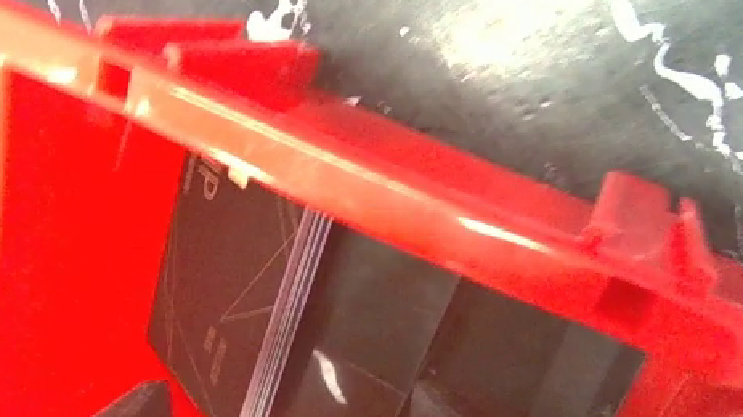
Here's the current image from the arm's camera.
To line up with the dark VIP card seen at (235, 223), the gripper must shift left.
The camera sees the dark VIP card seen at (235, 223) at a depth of 0.183 metres.
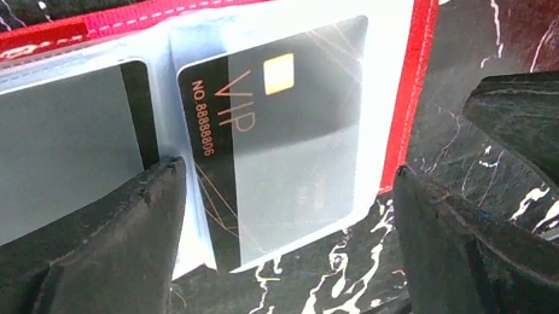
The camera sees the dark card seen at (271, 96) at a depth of 0.150 metres.
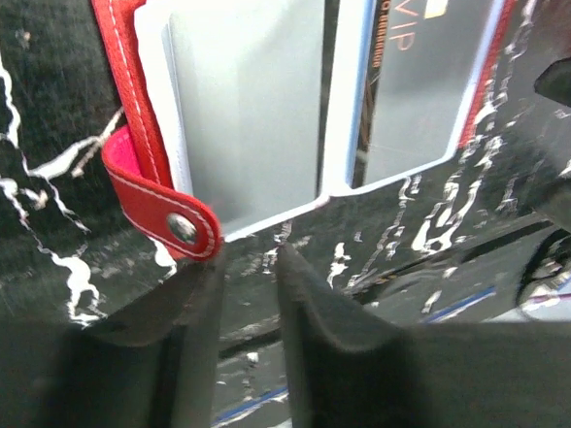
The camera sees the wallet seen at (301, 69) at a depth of 0.134 metres.
